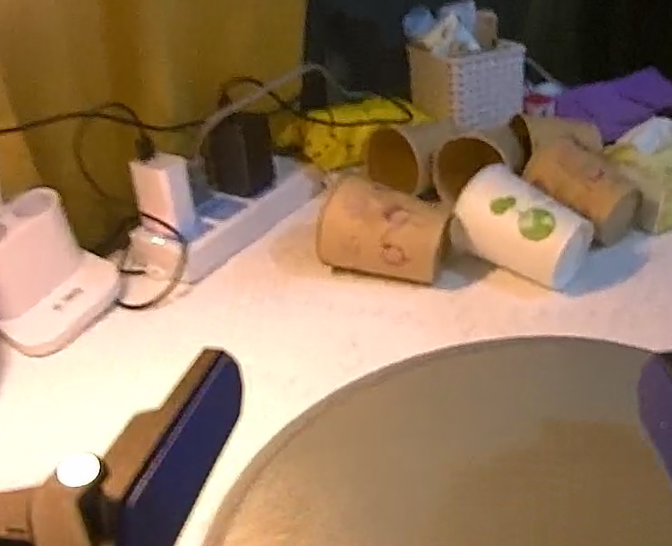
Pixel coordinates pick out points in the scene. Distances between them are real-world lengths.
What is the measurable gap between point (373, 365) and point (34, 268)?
25.8 cm

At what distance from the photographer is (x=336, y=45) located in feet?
2.10

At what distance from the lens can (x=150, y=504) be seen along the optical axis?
3.24 inches

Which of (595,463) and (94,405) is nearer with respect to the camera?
(595,463)

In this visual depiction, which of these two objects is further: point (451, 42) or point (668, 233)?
point (451, 42)

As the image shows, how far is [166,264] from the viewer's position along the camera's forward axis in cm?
41.5

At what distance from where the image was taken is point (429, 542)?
0.22 m

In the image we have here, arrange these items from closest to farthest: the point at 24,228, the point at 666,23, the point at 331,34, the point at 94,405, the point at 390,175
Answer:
the point at 94,405 < the point at 24,228 < the point at 390,175 < the point at 331,34 < the point at 666,23

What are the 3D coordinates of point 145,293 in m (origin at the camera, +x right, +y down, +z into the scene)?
(-0.147, 0.018, 0.403)

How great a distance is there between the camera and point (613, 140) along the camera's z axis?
0.51 meters

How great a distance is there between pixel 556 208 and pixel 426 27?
27.3 centimetres

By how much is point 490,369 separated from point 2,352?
33.9 cm

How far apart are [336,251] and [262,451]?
0.16 m

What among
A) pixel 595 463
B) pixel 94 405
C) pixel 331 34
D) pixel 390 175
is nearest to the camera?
pixel 595 463

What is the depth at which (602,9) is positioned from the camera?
3.164 feet

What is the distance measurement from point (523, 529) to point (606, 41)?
3.609 feet

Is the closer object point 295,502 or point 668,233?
point 295,502

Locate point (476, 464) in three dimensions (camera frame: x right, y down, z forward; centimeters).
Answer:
(6.5, 9.5, 25.0)

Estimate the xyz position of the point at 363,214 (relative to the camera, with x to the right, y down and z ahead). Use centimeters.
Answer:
(1.9, -3.9, 36.8)

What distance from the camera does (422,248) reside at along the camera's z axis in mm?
357

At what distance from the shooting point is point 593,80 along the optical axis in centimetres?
105.6

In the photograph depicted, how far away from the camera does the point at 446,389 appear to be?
294 millimetres

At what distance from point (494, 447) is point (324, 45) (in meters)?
0.53
